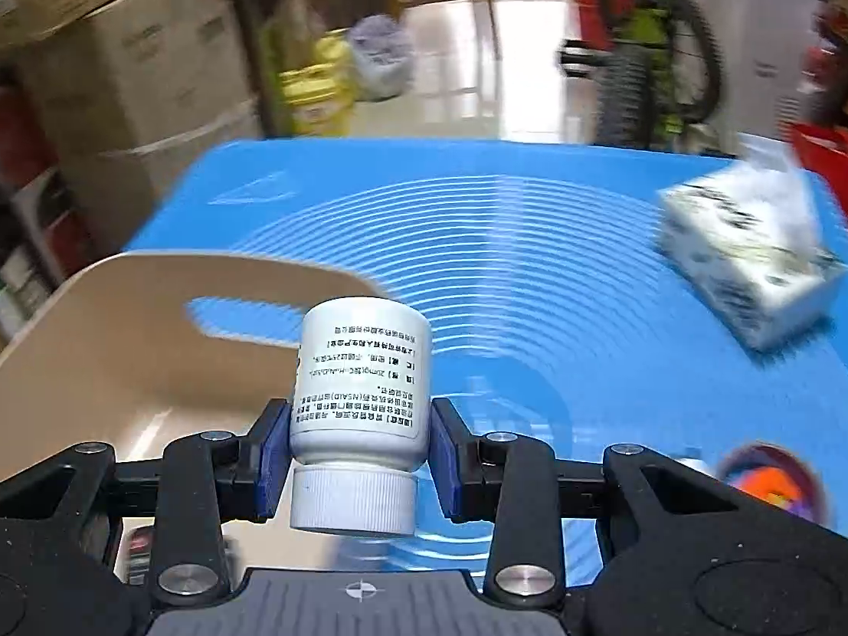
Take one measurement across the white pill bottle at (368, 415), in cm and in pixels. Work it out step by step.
True size ≈ 3.0 cm
Endpoints: (292, 411), (428, 419)
Size in pixels = √((428 - 292)² + (419 - 411)²) = 136 px
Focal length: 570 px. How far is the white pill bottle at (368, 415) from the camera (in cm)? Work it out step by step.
Distance = focal length · true size / size in pixels = 570 · 3.0 / 136 = 12.6 cm
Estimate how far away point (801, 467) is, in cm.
23.9
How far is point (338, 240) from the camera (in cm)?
48.9
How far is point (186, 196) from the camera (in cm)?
58.6
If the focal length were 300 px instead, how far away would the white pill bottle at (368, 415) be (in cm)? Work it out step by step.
Distance = focal length · true size / size in pixels = 300 · 3.0 / 136 = 6.6 cm
